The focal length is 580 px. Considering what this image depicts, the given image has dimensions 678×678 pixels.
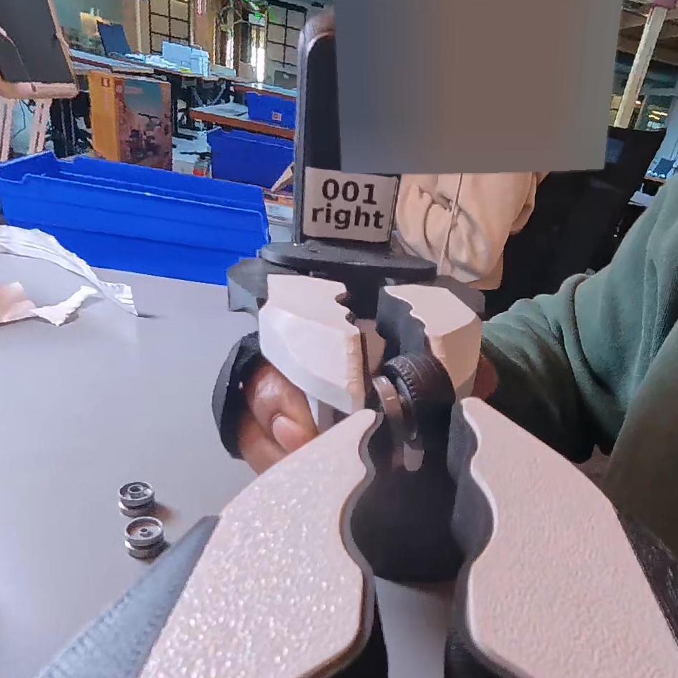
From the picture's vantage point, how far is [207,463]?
14.31 inches

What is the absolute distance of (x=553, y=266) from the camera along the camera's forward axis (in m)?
1.300

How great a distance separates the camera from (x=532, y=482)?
9.5 cm

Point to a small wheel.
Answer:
(411, 401)

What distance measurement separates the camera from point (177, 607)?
0.247ft

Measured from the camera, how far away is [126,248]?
0.764 metres

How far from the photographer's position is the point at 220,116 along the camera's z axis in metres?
2.895

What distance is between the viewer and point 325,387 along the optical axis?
0.147 m

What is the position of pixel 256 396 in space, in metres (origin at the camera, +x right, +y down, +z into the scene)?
(-0.027, 0.021, 0.201)

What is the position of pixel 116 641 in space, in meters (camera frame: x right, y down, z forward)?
(-0.028, 0.039, 0.071)

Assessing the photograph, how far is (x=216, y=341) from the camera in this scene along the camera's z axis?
54.2 centimetres

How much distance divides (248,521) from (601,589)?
0.180ft

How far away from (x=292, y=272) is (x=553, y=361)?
23.8 centimetres
